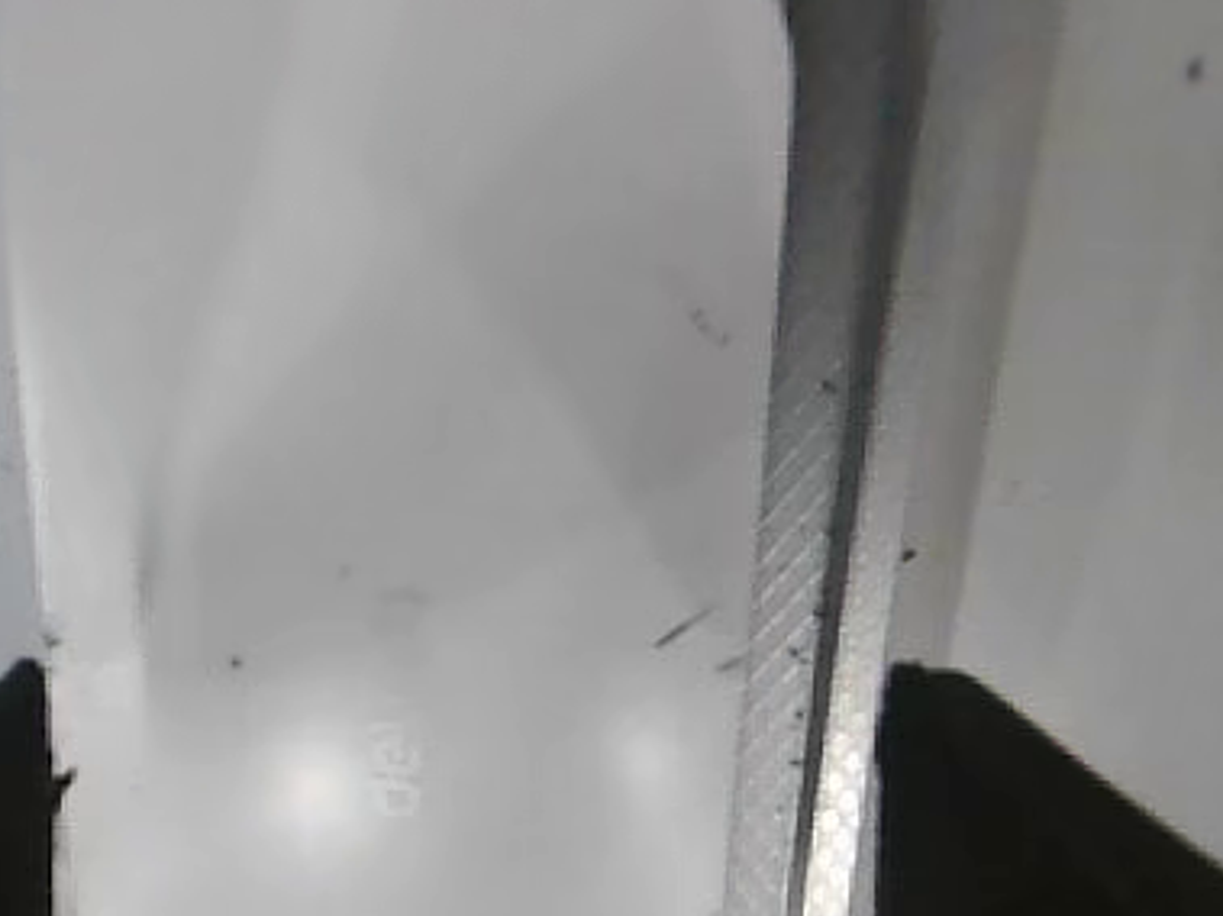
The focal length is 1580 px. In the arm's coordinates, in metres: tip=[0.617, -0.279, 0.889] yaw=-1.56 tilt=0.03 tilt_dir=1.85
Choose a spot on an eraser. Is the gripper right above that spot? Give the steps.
Eraser: at (401, 607)
Spot straight below the gripper: (457, 665)
Error right in the picture ≈ -0.005 m
Error up in the picture ≈ 0.005 m
Picture right, in the arm's axes = (cos(yaw), sin(yaw)) = (cos(-1.56), sin(-1.56)) = (0.011, -1.000)
Picture up, in the arm's axes = (-sin(yaw), cos(yaw)) = (1.000, 0.011)
Move = error right × picture right + error up × picture up = -0.005 × (0.011, -1.000) + 0.005 × (1.000, 0.011) = (0.005, 0.005) m
New position = tip + move = (0.617, -0.279) + (0.005, 0.005) = (0.622, -0.274) m
Length of the move = √(0.005² + 0.005²) = 0.007 m
Lined up (within 0.02 m)? 0.007 < 0.02, so yes
